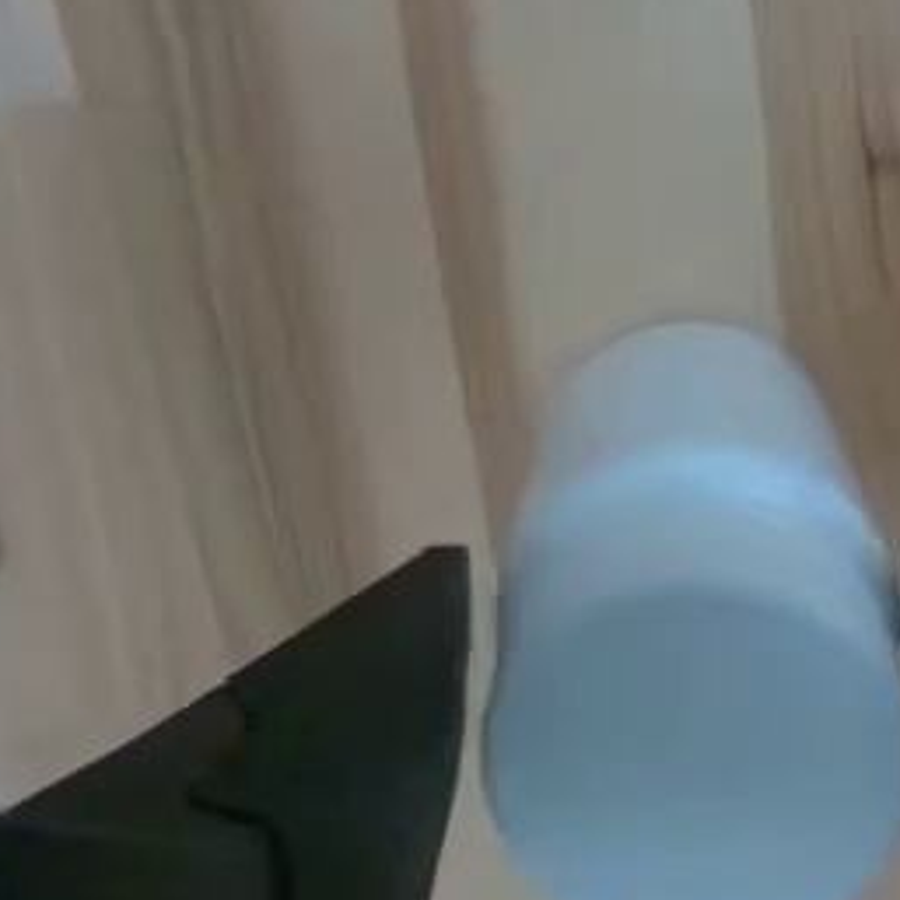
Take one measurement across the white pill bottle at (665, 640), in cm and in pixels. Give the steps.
Physical size ≈ 3.3 cm
Edges: (497, 665), (896, 606)
Apparent size = sqrt((896 - 497)^2 + (665 - 606)^2) = 403 px
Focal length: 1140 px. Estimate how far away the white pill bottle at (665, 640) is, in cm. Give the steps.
Distance from the camera = focal length * physical size / apparent size = 1140 * 3.3 / 403 = 9.3 cm
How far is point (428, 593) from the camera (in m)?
0.09
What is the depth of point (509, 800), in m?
0.09
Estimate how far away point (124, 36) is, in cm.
14.5
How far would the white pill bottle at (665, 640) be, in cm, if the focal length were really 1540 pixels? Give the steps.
Distance from the camera = focal length * physical size / apparent size = 1540 * 3.3 / 403 = 12.6 cm
